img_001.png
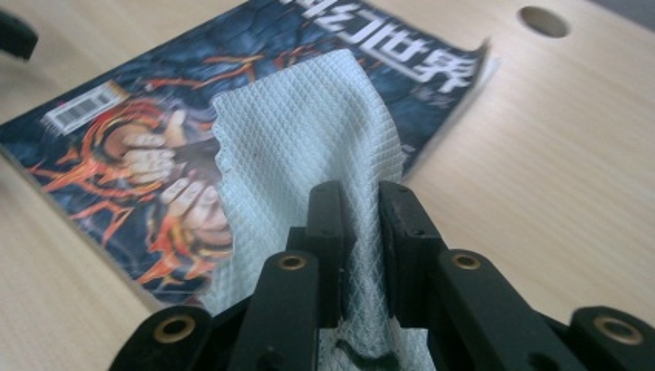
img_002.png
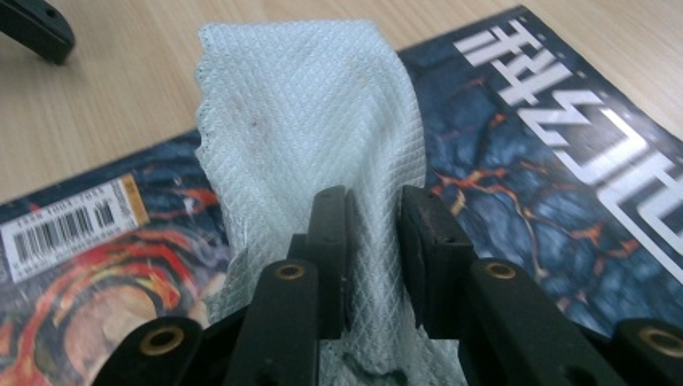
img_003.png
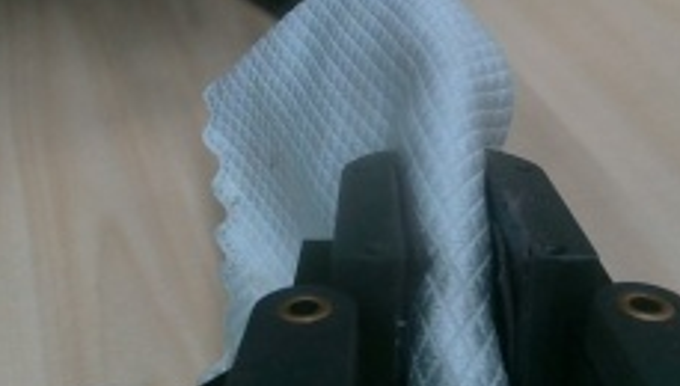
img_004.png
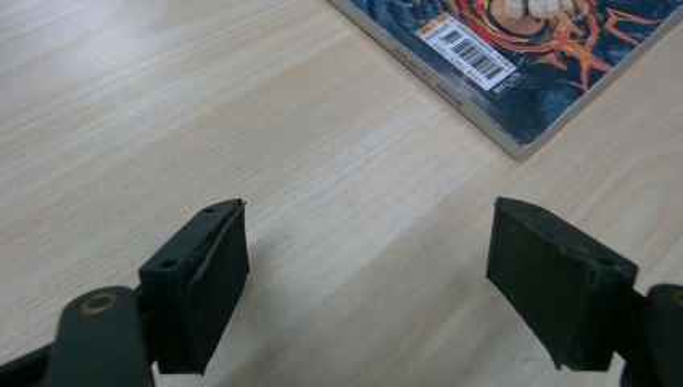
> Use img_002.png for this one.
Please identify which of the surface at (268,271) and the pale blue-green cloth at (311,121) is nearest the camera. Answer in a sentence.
It's the surface at (268,271).
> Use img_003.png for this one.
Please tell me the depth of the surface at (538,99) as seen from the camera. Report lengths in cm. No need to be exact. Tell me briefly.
Estimated at 19 cm.
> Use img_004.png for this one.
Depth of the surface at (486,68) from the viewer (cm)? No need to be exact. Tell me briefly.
Somewhere near 14 cm.
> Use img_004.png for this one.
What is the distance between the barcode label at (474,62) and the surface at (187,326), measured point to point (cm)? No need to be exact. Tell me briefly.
Around 14 cm, point to point.
